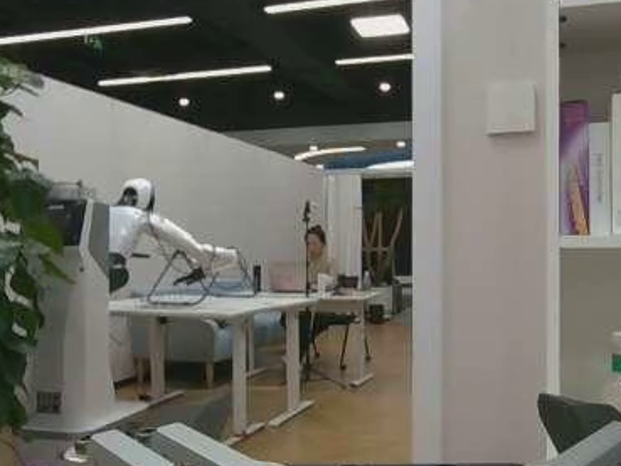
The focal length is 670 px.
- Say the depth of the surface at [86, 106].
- About 474.7 centimeters
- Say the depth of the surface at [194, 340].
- About 488.3 centimeters
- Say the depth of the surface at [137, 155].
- About 516.5 centimeters
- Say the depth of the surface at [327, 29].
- About 699.2 centimeters
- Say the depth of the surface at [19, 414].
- About 236.3 centimeters
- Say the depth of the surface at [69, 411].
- About 282.8 centimeters
